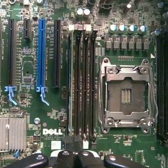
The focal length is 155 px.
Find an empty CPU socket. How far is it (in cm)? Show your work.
Pixel: (124, 91)
Endpoints: (126, 65), (126, 127)
Size in the image = 127 − 65 = 62 px
True size ≈ 8.4 cm
Depth = focal length × true size / size in the image = 155 × 8.4 / 62 = 21.0 cm
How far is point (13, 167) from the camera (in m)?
0.086
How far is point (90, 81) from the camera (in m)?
0.212
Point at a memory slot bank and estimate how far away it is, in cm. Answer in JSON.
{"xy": [83, 83], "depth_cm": 21.1}
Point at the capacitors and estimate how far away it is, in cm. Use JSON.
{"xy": [121, 28], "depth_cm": 20.9}
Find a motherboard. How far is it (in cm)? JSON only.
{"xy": [30, 115], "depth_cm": 21.1}
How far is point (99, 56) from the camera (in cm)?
21.3
